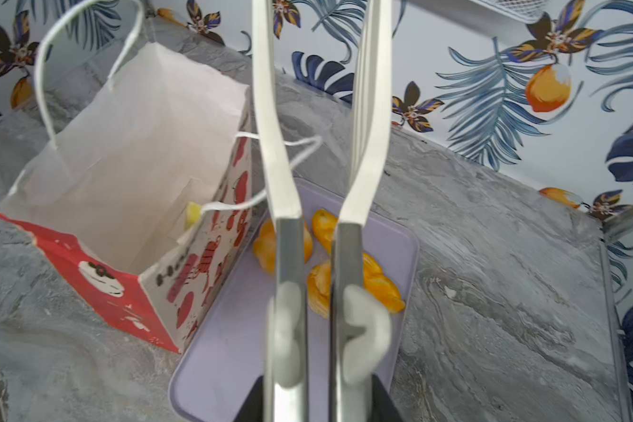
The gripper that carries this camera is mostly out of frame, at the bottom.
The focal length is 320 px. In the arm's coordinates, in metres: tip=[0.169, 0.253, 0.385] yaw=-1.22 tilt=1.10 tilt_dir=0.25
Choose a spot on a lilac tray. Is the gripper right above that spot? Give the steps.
Lilac tray: at (219, 370)
Where the gripper would land: (338, 397)
Gap right in the picture ≈ -0.075 m
Gap up in the picture ≈ 0.075 m
Picture right, in the arm's axes = (cos(yaw), sin(yaw)) = (cos(-1.22), sin(-1.22)) = (0.344, -0.939)
Picture up, in the arm's axes = (-sin(yaw), cos(yaw)) = (0.939, 0.344)
Move = gap right · picture right + gap up · picture up = -0.075 · (0.344, -0.939) + 0.075 · (0.939, 0.344) = (0.045, 0.096) m
Target = tip + move = (0.169, 0.253) + (0.045, 0.096) = (0.214, 0.349) m
Length of the move = √(0.045² + 0.096²) = 0.106 m
Lined up (within 0.02 m)? 0.106 ≥ 0.02, so no
